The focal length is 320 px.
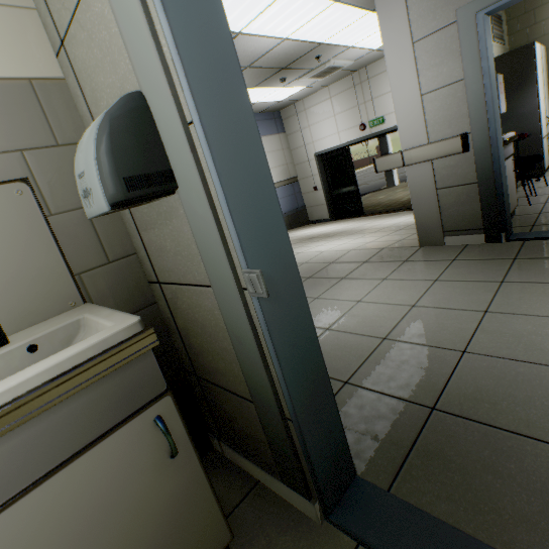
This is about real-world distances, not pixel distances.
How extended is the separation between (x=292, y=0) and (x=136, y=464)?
5061mm

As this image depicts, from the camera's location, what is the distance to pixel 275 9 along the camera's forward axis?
160 inches

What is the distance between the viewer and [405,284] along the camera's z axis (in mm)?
2986

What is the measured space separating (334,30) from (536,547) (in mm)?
6527

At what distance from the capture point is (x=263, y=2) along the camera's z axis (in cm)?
383

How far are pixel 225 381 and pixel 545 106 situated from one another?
288 inches

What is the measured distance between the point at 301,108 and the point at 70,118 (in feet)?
32.3

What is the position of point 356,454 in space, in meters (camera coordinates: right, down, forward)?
(0.37, 0.80, 1.46)

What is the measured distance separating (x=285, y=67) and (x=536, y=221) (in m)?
5.35

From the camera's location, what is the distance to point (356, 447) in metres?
1.50

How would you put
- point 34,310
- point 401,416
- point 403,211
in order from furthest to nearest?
1. point 403,211
2. point 401,416
3. point 34,310

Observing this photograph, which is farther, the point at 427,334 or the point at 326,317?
the point at 326,317

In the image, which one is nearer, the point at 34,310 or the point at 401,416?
the point at 34,310

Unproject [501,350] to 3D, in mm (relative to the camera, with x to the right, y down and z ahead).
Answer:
(1268, 422, 1798)

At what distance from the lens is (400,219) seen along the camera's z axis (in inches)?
282

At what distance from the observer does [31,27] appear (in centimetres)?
121

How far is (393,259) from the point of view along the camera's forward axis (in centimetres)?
370

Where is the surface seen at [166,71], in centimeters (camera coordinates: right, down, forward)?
(-28, -53, 82)

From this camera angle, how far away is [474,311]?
7.33ft

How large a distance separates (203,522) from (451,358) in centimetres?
150

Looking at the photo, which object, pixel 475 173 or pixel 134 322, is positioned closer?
pixel 134 322

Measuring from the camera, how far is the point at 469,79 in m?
2.87

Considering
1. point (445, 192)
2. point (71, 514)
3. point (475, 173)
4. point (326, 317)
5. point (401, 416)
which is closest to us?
point (71, 514)
